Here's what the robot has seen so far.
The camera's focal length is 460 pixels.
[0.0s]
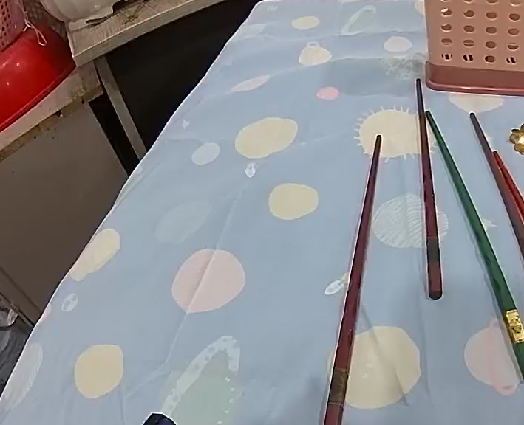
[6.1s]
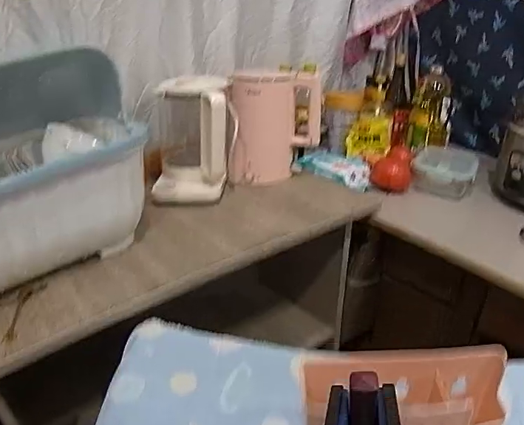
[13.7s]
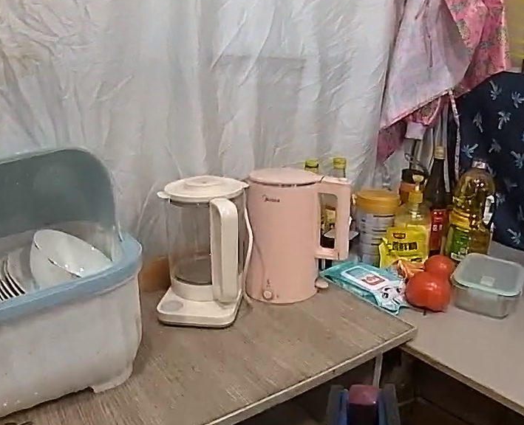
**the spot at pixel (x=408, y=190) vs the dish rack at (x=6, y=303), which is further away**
the spot at pixel (x=408, y=190)

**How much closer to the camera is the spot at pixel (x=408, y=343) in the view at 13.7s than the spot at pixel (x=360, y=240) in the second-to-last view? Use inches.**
12.0 inches

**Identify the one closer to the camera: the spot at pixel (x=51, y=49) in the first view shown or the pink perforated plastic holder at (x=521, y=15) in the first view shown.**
the pink perforated plastic holder at (x=521, y=15) in the first view shown

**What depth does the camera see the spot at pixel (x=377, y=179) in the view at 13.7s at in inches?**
47.3 inches

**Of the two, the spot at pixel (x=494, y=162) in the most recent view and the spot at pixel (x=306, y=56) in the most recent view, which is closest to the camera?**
the spot at pixel (x=306, y=56) in the most recent view

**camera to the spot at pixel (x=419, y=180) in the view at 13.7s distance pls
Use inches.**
42.4 inches

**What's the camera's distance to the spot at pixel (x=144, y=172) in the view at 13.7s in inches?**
33.0 inches

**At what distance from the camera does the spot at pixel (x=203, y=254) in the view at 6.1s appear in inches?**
28.1 inches

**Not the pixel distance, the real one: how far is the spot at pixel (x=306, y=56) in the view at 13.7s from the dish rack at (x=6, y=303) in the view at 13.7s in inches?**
31.1 inches

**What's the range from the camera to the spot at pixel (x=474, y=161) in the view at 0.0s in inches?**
11.9 inches

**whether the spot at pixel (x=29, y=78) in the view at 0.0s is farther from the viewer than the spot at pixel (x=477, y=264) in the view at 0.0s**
yes

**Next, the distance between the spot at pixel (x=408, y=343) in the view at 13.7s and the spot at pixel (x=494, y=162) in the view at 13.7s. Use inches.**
28.7 inches

